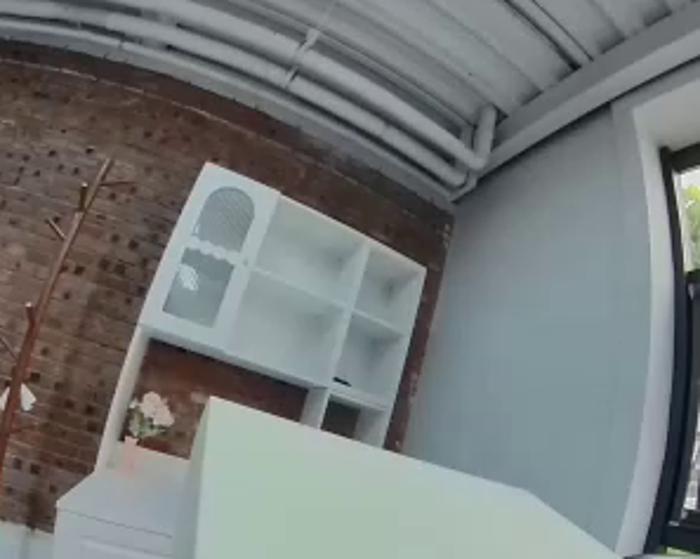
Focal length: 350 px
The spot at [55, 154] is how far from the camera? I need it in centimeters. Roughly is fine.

about 140 cm

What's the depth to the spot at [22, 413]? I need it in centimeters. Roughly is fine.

about 103 cm

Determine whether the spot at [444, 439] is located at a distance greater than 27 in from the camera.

yes

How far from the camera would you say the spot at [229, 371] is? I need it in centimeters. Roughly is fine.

about 143 cm

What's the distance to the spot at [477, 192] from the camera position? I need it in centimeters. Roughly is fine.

about 216 cm

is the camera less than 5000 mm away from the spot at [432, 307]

yes

